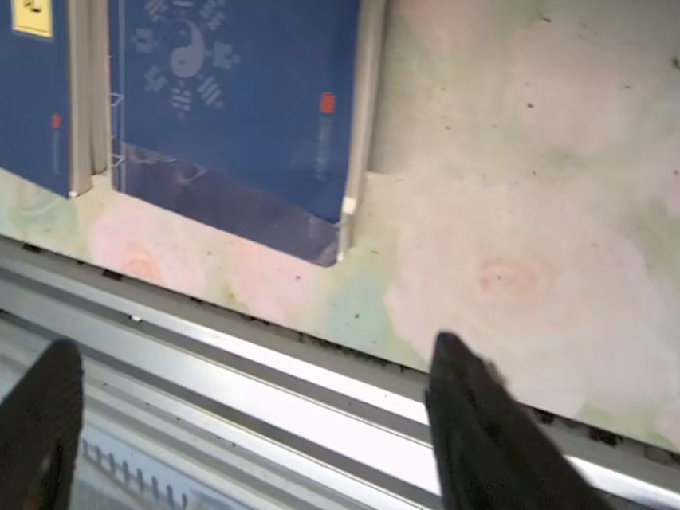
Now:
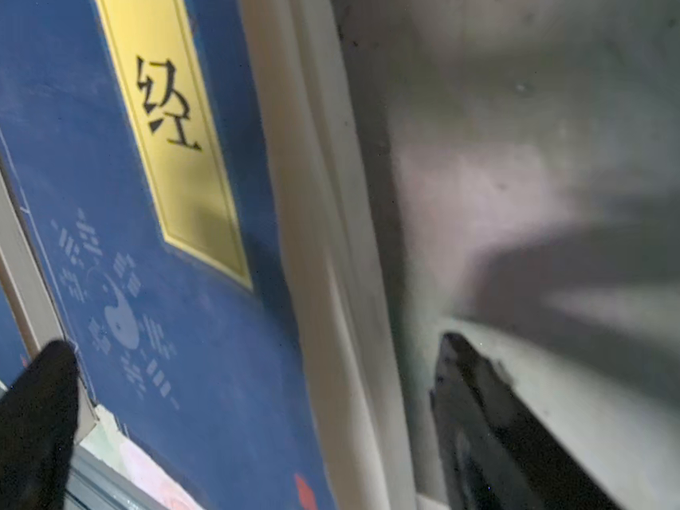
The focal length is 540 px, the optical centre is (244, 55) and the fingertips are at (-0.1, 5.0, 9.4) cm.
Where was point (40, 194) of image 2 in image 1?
out of view
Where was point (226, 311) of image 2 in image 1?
[303, 7]
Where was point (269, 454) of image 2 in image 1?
[304, 93]
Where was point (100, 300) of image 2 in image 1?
[172, 44]
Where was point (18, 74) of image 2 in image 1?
out of view
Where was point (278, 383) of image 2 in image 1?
[331, 36]
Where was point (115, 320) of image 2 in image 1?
[180, 58]
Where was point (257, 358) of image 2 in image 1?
[319, 28]
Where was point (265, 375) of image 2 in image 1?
[322, 36]
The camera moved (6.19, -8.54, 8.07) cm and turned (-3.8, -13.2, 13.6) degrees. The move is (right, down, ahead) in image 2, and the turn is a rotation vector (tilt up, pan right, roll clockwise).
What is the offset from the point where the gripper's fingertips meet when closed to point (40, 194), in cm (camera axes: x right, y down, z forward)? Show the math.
Match in image 1: out of view, so can't triangulate
Estimated depth ≈ 16.1 cm
Right of the camera ≈ -6.1 cm
Down from the camera ≈ 3.9 cm
From the fingertips = (right, down, depth) − fingertips = (-6.1, 3.9, 16.1) − (-0.1, 5.0, 9.4) = (-6.0, -1.1, 6.7) cm
Between the fingers? no
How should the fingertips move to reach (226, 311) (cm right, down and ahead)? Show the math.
Match in image 1: (303, 7)
Lens distortion: small
With the camera's turn undone = (303, 7) rotated by (3.8, 13.2, -13.6) degrees = (416, -61)
Shift in y = -61 − 311 = -372 px
Pixels from centre = -61 − 55 = -116 px
Depth = (focal length × move down − pixels from centre × move ahead) ÷ shift = (540 × (-8.54) − (-116) × 8.07) ÷ (-372) = (-4611.6 − (-936.12)) ÷ (-372) = -3675.48 ÷ (-372) = 9.9 cm
Right of the camera ≈ -0.3 cm
Down from the camera ≈ 4.4 cm
From the fingertips = (right, down, depth) − fingertips = (-0.3, 4.4, 9.9) − (-0.1, 5.0, 9.4) = (-0.2, -0.6, 0.5) cm
Between the fingers? maybe
